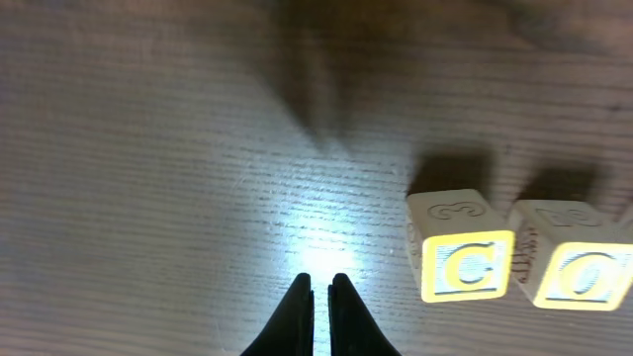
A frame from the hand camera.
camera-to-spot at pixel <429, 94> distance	11.6 centimetres
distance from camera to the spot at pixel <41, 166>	13.3 centimetres
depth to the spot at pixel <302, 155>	12.7 centimetres
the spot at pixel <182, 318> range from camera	16.8 centimetres
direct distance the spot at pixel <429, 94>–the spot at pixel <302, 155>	5.3 centimetres
